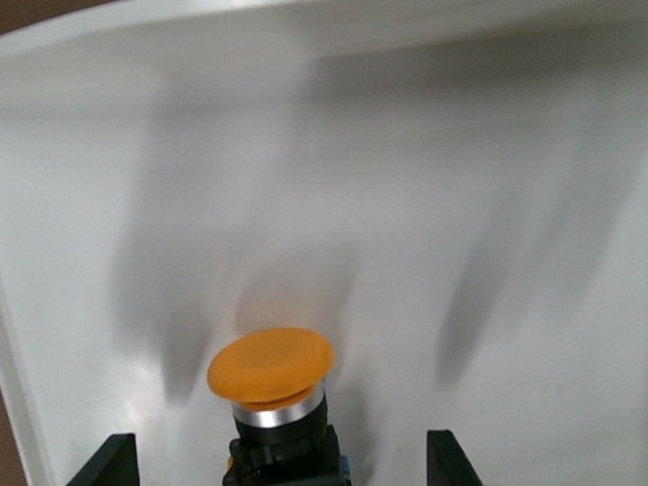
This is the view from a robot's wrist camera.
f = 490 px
Prompt: Say the depth of the orange-capped button at pixel [274, 397]. I need it in millimeters.
Response: 131 mm

Prompt: the surface at [270, 41] further than 67 mm from cam
Reply YES or NO.
Response: YES

Prompt: The surface at [620, 369] and the orange-capped button at pixel [274, 397]: distance? I need it in millimeters.
Response: 126 mm

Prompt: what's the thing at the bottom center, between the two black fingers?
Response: an orange mushroom-style push button

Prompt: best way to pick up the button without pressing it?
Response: grip the black body from the sides, below the cap

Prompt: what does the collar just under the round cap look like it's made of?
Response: It looks like shiny silver metal.

